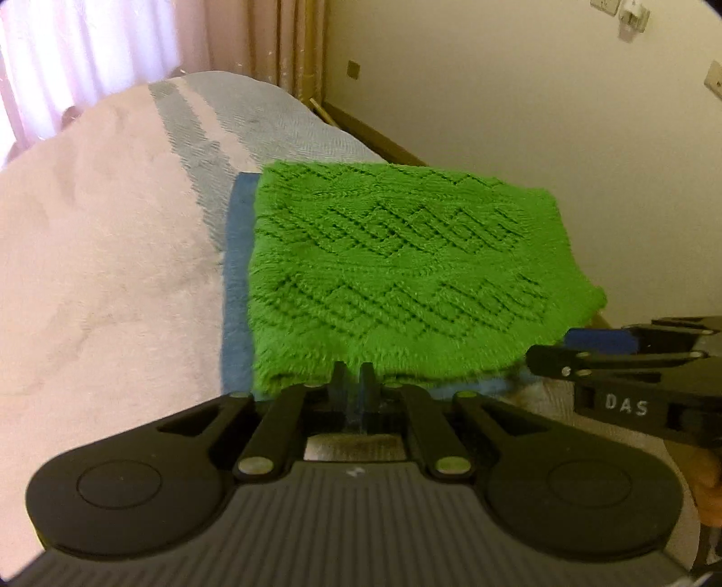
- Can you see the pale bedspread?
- yes
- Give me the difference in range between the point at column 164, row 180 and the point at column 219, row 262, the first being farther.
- 6.1 cm
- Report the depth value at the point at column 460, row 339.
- 22.1 cm
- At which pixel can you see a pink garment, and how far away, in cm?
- no pink garment visible
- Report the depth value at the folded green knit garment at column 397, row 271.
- 23.6 cm
